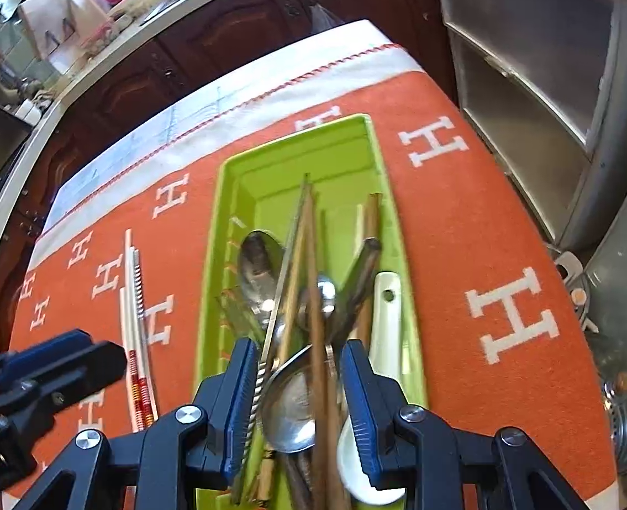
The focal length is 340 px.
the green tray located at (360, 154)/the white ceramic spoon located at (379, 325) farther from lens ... green tray
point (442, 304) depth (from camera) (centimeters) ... 18
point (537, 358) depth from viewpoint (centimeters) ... 15
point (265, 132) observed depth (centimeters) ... 33
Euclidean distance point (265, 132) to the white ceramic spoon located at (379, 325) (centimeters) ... 24
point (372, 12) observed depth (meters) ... 0.72
